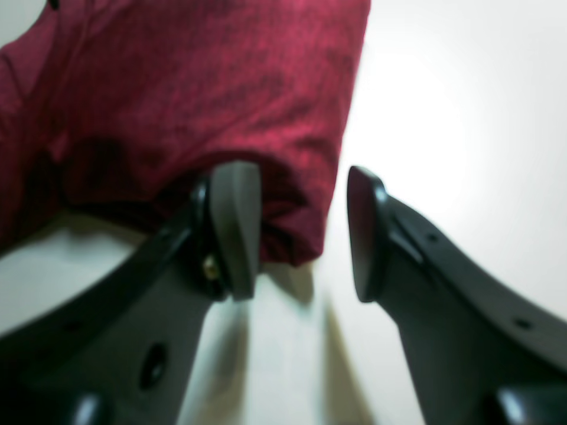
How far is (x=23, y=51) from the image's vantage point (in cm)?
20.9

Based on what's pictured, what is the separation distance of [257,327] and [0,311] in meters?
0.129

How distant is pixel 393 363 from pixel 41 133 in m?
0.194

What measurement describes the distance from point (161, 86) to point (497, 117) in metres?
0.159

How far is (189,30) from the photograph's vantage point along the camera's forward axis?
0.134 metres

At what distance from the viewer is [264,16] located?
0.421 ft

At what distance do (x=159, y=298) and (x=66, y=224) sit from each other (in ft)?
0.453

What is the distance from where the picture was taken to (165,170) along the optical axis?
0.421ft

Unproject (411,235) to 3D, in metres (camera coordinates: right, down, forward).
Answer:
(0.031, 0.006, 0.075)

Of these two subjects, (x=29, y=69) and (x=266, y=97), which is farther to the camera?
(x=29, y=69)

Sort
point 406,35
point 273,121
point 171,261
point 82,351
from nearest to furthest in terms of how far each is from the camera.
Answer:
1. point 82,351
2. point 171,261
3. point 273,121
4. point 406,35

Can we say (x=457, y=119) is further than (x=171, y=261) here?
Yes

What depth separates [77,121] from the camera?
0.148m

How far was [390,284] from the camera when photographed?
0.085 metres

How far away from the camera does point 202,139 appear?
0.398ft

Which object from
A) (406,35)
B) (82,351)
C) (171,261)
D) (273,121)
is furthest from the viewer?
(406,35)

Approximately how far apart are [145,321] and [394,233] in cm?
5.9

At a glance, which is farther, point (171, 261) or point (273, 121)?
point (273, 121)

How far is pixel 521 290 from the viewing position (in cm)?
12.6

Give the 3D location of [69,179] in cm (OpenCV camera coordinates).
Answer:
(-10.1, -1.6, 15.9)

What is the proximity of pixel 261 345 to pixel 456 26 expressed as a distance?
204 mm

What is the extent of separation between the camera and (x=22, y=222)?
0.572 ft

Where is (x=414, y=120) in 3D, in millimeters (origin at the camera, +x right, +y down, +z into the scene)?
(68, -48, 164)
